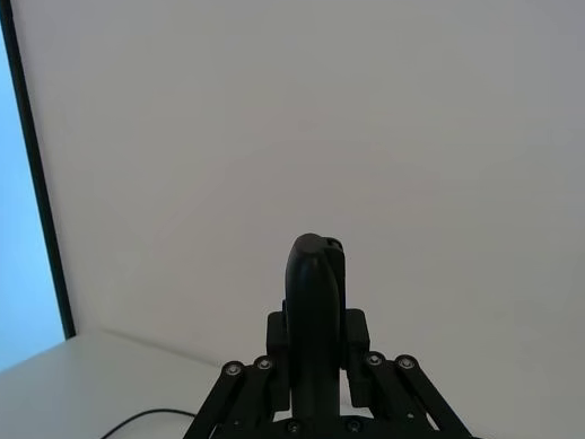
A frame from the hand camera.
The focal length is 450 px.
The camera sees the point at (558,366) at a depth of 463 mm.
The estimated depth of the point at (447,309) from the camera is 510 mm.
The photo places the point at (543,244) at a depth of 444 mm.
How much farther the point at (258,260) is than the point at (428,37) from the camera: 181 mm.
